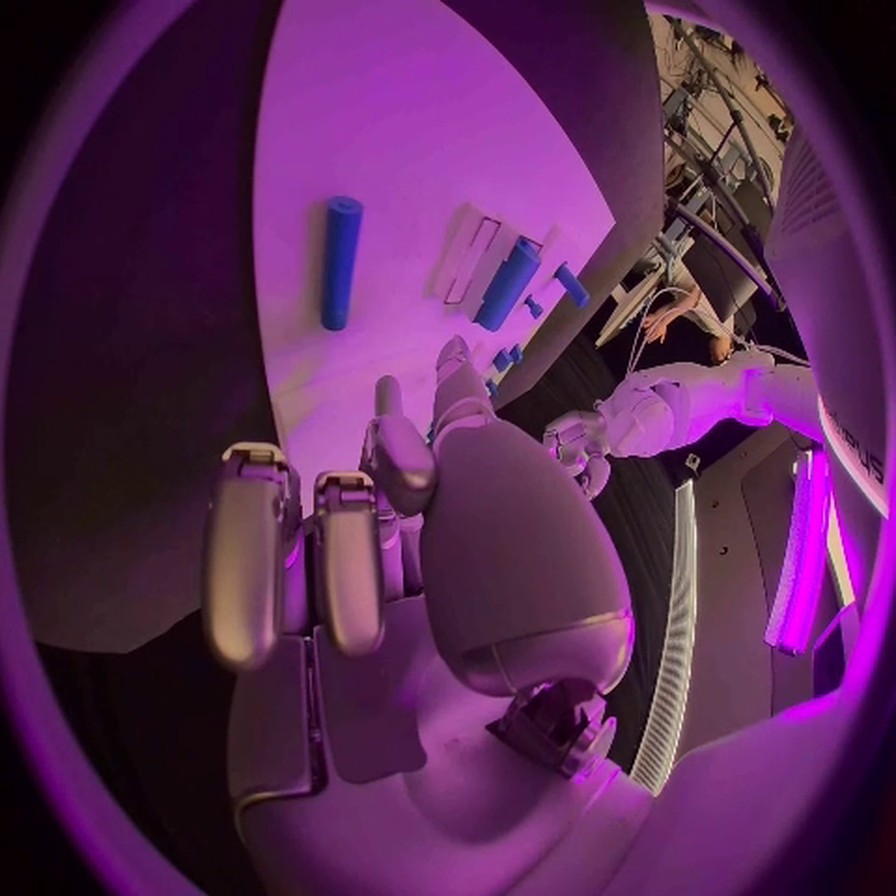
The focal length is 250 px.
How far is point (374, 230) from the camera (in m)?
0.102
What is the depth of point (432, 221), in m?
0.117
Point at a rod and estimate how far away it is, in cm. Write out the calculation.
Location: (340, 264)
Opposite edges: (335, 331), (346, 197)
Apparent size = √((346 − 335)² + (331 − 197)²) = 134 px
Real size ≈ 5.1 cm
Depth = focal length × real size / apparent size = 250 × 5.1 / 134 = 9.5 cm
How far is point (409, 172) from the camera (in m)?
0.088
